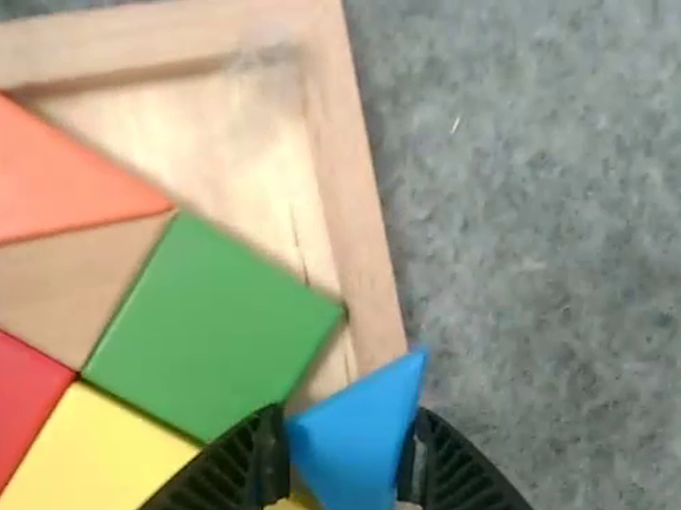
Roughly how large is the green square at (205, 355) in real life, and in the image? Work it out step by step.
Physical size ≈ 4.3 cm
Opposite edges: (165, 424), (264, 257)
Size in the image = √((264 - 165)² + (424 - 257)²) = 194 px
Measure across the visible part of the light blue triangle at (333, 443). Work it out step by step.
Physical size ≈ 2.3 cm
Opposite edges: (287, 433), (401, 459)
Size in the image = √((401 - 287)² + (459 - 433)²) = 117 px
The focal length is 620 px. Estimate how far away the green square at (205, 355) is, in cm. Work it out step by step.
Depth = focal length · physical size / size in the image = 620 · 4.3 / 194 = 13.7 cm
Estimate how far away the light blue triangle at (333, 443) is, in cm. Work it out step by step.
Depth = focal length · physical size / size in the image = 620 · 2.3 / 117 = 12.2 cm
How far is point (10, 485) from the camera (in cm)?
13.5
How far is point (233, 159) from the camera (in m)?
0.14
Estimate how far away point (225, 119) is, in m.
0.14
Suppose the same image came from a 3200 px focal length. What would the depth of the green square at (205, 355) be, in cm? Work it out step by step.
Depth = focal length · physical size / size in the image = 3200 · 4.3 / 194 = 70.9 cm
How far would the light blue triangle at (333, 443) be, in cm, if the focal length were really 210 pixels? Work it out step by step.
Depth = focal length · physical size / size in the image = 210 · 2.3 / 117 = 4.1 cm
